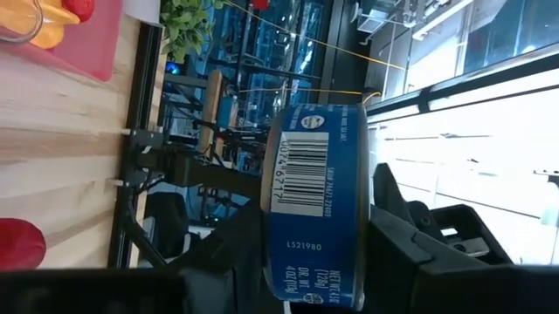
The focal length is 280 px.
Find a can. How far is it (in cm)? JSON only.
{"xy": [315, 201], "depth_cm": 8.6}
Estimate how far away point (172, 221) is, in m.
2.206
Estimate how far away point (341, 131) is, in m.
0.093
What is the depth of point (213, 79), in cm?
191.3
